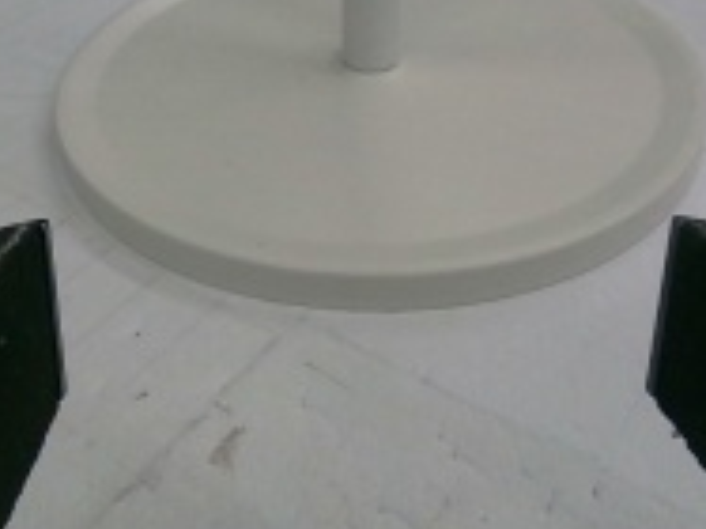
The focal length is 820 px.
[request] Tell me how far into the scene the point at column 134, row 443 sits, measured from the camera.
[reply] 17.2 centimeters
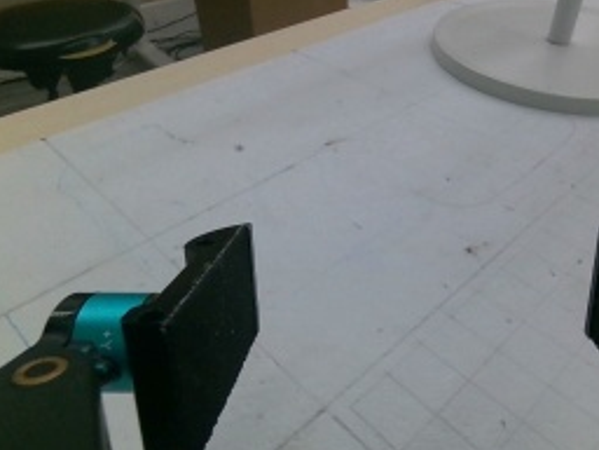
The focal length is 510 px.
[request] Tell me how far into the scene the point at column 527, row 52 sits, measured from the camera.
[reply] 38.4 centimeters
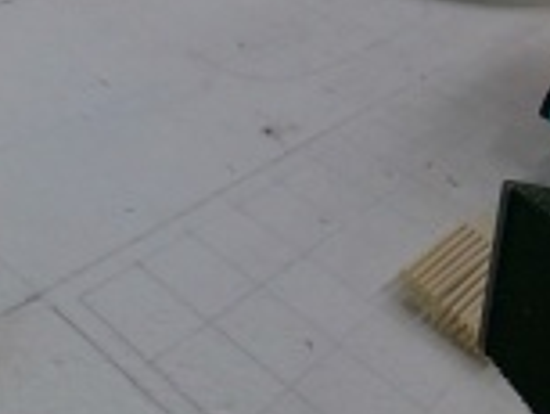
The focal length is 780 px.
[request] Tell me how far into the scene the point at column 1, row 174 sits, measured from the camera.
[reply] 20.3 centimeters
